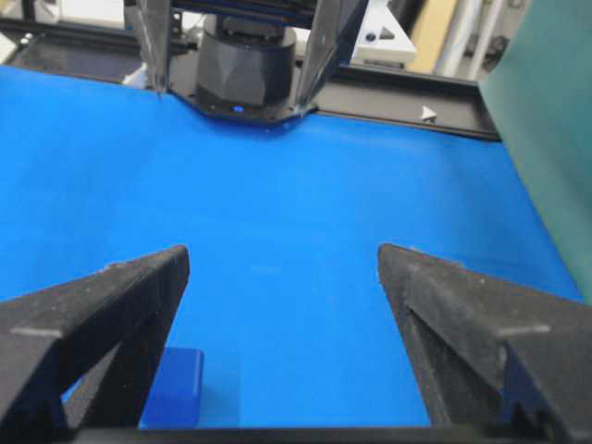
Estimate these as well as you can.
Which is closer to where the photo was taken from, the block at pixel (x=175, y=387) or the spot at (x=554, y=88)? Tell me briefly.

Closer: the block at pixel (x=175, y=387)

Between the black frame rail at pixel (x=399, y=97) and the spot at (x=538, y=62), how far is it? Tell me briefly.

roughly 7.6 in

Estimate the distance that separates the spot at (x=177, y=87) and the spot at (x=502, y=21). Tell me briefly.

That's roughly 98.7 in.

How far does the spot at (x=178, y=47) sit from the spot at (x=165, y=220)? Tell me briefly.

About 14.5 in apart.

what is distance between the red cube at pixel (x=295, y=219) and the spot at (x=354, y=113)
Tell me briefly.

I can't tell, because I don't see any red cube.

